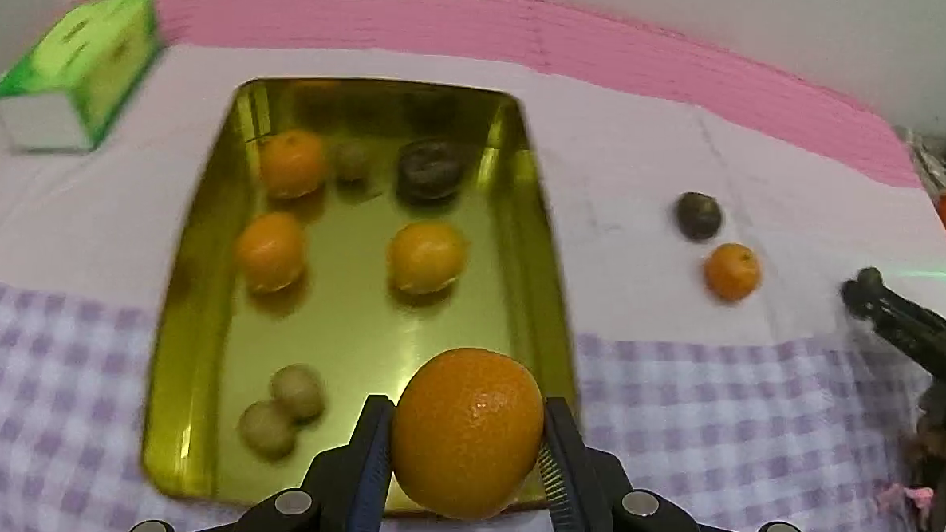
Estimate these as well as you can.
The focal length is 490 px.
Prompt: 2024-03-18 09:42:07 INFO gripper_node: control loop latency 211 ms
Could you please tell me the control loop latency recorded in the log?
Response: 211 ms

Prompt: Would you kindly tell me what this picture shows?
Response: A black gripper holds an orange fruit over a shiny gold tray containing several other round items, on a table covered with pink, white and checked cloth.

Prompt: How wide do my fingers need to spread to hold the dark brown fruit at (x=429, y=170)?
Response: Best guess: 40 mm.

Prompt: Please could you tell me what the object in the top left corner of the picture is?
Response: A green and white box

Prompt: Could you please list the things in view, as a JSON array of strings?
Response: ["gold tray", "orange fruits", "dark round fruits", "small brownish round objects", "green and white box", "black gripper fingers", "purple and white checked cloth", "pink and white cloth"]

